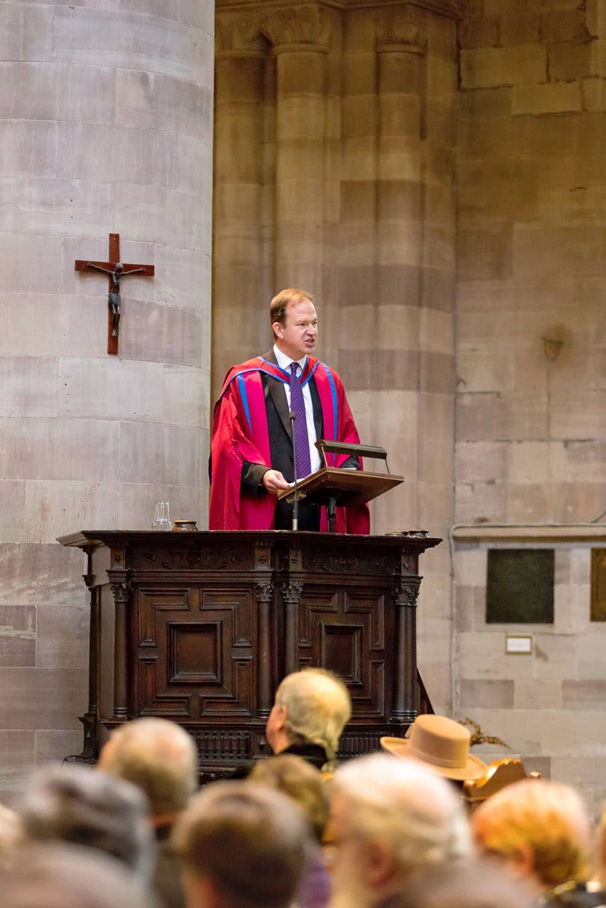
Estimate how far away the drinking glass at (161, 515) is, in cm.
1656.2
